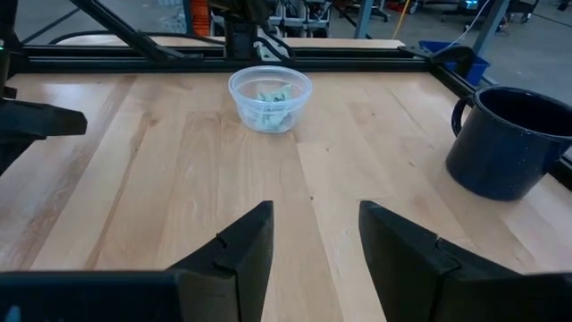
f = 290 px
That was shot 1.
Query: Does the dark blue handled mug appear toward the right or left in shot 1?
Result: Right
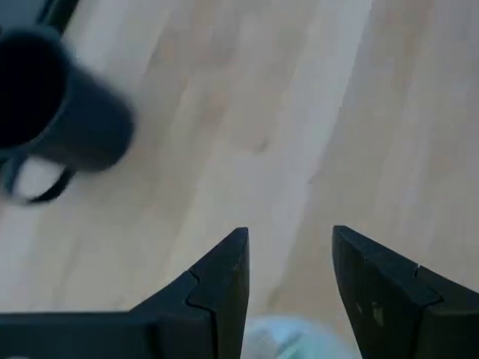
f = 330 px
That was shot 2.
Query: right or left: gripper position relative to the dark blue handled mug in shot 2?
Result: Right
